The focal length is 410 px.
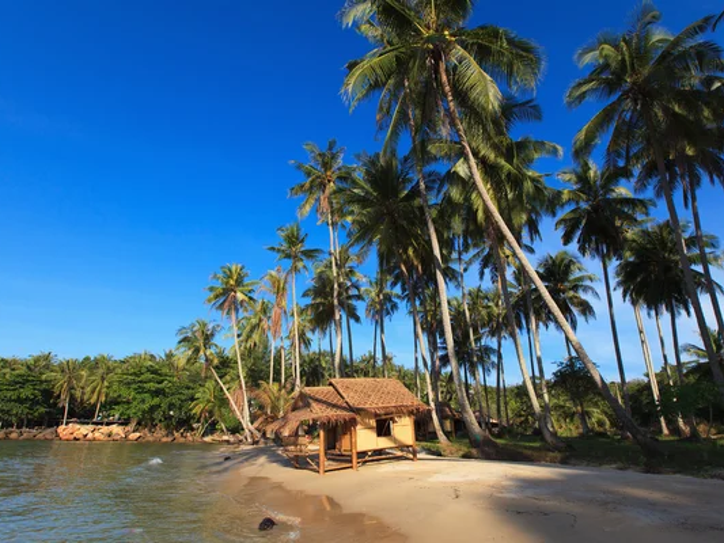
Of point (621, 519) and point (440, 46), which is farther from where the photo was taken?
point (440, 46)

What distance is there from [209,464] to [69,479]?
727cm

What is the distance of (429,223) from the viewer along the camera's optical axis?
61.8 feet

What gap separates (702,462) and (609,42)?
14738mm

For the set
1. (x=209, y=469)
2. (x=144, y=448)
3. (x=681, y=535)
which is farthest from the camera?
(x=144, y=448)

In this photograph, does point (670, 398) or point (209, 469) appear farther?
point (209, 469)

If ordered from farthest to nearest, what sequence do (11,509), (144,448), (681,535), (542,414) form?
(144,448)
(542,414)
(11,509)
(681,535)

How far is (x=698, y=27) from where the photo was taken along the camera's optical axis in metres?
14.2

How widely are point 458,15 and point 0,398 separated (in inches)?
2219

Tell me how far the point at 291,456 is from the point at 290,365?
33.5 meters

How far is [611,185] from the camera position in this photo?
22199mm

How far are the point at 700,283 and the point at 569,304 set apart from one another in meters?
7.57

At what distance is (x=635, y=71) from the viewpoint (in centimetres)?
1534

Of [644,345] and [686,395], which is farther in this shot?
[644,345]

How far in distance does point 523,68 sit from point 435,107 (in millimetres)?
3572

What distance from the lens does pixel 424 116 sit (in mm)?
17509

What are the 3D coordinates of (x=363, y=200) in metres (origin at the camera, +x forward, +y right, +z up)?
(22.67, 0.10, 3.90)

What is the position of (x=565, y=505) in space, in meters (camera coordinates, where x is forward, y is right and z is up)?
(8.07, 4.04, -4.64)

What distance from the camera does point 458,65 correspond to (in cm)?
1471

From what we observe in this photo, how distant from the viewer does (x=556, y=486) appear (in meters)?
9.61

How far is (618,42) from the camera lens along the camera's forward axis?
50.8 feet

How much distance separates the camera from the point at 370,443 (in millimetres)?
16406

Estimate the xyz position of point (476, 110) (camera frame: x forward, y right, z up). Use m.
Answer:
(16.46, 4.59, 6.45)
